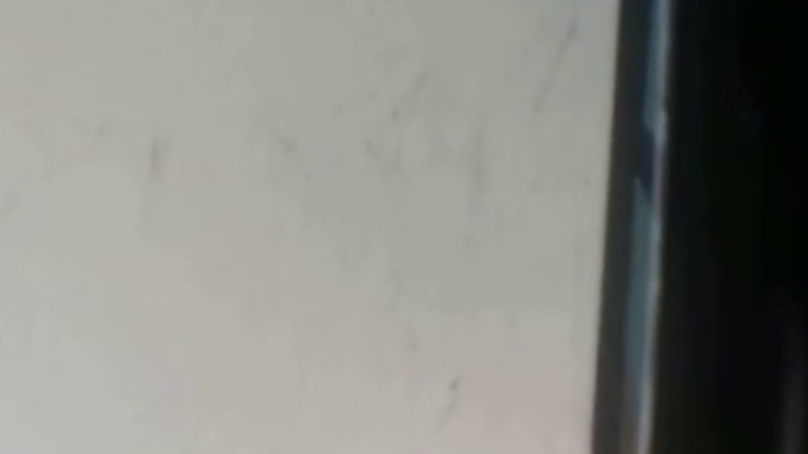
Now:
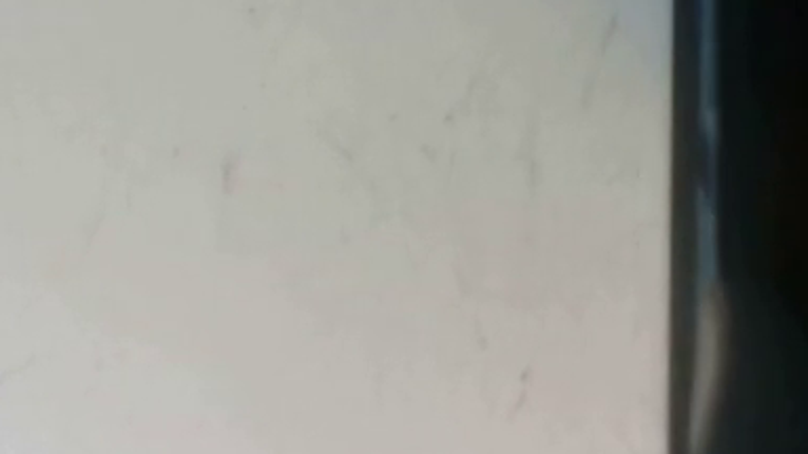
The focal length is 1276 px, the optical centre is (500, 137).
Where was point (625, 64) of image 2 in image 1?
[580, 71]
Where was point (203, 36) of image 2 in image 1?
[139, 12]
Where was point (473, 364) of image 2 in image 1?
[403, 368]
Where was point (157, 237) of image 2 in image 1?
[76, 219]
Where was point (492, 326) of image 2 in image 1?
[425, 330]
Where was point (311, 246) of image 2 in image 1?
[241, 237]
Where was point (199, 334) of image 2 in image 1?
[115, 323]
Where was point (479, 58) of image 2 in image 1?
[431, 54]
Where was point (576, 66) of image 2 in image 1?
[530, 70]
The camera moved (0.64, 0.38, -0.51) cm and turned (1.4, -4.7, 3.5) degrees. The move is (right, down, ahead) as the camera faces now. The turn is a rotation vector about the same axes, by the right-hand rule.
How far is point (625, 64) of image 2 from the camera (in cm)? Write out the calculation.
In image 1: (580, 71)
Lens distortion: small
With the camera's turn undone = (580, 71) rotated by (-1.4, 4.7, -3.5) degrees = (682, 94)
Disparity in x = 682 - 625 = 57 px
Pixels from centre = 682 - 500 = 182 px
Depth = (focal length * move right - pixels from centre * move ahead) / disparity = (1276 * 0.64 - 182 * (-0.51)) / 57 = (816.64 - (-92.82)) / 57 = 909.46 / 57 = 16.0 cm
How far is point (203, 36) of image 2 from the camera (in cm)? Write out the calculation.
In image 1: (139, 12)
Lens distortion: small
With the camera's turn undone = (139, 12) rotated by (-1.4, 4.7, -3.5) degrees = (244, 64)
Disparity in x = 244 - 203 = 41 px
Pixels from centre = 244 - 500 = -256 px
Depth = (focal length * move right - pixels from centre * move ahead) / disparity = (1276 * 0.64 - (-256) * (-0.51)) / 41 = (816.64 - 130.56) / 41 = 686.08 / 41 = 16.7 cm
